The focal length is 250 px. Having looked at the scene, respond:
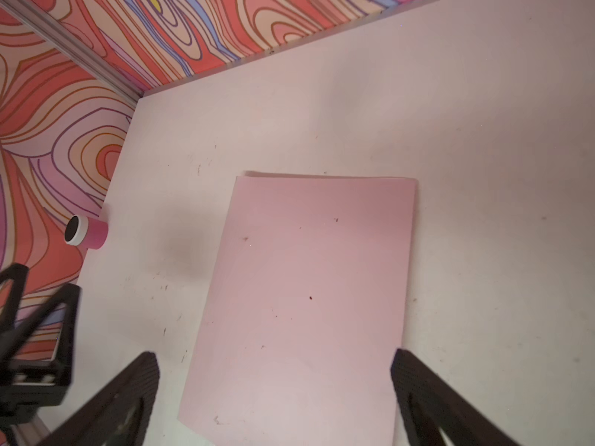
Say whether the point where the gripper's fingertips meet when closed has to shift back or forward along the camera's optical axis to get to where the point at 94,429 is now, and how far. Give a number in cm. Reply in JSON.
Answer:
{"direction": "back", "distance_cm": 3.6}

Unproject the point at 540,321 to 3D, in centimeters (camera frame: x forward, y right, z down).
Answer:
(21.8, 18.9, 7.2)

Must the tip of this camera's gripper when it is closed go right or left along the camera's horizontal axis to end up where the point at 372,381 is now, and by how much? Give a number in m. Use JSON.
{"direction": "right", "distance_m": 0.082}

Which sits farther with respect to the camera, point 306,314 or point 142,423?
point 306,314

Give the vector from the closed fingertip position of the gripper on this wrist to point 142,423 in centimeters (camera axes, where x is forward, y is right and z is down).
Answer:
(-1.5, -4.1, 1.3)

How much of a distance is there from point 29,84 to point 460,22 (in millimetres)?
773

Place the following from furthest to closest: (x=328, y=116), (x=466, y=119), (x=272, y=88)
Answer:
(x=272, y=88)
(x=328, y=116)
(x=466, y=119)

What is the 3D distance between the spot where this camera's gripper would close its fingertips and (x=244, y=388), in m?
0.251

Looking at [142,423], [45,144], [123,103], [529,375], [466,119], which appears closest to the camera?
[142,423]

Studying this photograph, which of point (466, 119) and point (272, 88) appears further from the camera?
point (272, 88)

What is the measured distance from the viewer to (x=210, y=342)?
33.2cm

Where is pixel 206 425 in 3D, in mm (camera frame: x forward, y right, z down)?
(303, -115, 238)

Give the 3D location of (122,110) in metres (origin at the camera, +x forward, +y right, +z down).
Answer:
(0.637, -0.481, -0.289)

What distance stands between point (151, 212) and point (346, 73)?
0.413 m

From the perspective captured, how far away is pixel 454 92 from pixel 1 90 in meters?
0.778

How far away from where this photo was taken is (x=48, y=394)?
181mm

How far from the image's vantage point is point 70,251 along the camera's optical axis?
0.548m

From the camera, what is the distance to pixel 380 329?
259 millimetres

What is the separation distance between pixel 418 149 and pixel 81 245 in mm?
629

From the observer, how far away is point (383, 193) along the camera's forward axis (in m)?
0.295

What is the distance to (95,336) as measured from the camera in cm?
43.8

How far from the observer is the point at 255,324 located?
31.3 centimetres

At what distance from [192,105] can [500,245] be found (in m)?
0.545

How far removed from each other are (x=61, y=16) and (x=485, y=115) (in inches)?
30.50

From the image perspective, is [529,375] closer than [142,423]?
No

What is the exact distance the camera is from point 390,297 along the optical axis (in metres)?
0.263

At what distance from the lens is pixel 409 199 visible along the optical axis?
0.282 meters
